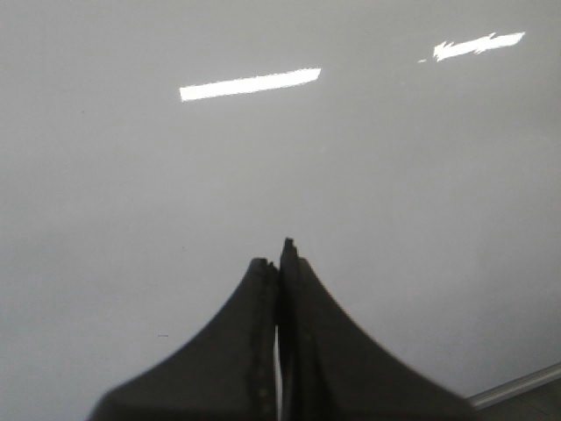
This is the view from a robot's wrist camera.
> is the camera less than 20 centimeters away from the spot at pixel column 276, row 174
Nope.
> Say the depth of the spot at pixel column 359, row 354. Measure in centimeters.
About 7.2 centimeters.
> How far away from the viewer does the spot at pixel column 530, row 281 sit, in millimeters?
About 445 millimeters.
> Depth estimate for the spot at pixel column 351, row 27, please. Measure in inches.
About 13.9 inches.
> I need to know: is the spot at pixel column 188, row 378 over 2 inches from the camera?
Yep.
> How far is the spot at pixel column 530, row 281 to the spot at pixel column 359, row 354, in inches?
About 17.7 inches.
